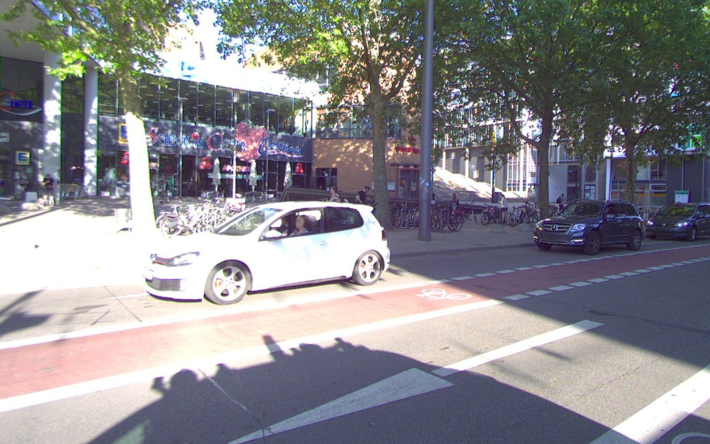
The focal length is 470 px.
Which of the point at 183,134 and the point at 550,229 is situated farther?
the point at 183,134

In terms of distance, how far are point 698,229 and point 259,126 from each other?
34.8 m

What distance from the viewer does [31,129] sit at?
29.6 meters

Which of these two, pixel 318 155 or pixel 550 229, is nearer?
pixel 550 229

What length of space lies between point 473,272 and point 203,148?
116 feet

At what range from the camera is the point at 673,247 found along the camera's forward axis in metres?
15.0

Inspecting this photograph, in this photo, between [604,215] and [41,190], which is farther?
[41,190]

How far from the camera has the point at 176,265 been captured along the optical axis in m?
6.71

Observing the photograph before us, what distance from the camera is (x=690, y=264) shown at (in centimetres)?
1079

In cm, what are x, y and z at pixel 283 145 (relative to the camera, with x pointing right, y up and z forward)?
(-678, 703, 4484)

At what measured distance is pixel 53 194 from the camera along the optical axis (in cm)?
2806

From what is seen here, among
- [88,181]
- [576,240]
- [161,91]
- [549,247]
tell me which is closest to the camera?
[576,240]

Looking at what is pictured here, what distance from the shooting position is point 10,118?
33261mm

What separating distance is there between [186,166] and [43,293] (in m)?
34.6

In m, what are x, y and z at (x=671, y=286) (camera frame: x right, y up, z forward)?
(5.64, -1.10, 8.06)

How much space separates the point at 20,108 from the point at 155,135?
8.72 m

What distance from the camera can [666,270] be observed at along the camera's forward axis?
9990 millimetres

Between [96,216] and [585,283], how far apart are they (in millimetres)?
21378

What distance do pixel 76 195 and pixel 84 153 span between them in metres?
3.83

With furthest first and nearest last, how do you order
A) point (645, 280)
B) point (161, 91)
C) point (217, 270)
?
point (161, 91) > point (645, 280) > point (217, 270)

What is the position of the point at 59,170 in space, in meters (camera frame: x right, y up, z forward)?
(-20.83, 3.57, 34.19)

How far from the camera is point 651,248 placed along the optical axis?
1455 cm

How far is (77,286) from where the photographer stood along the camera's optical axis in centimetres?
800
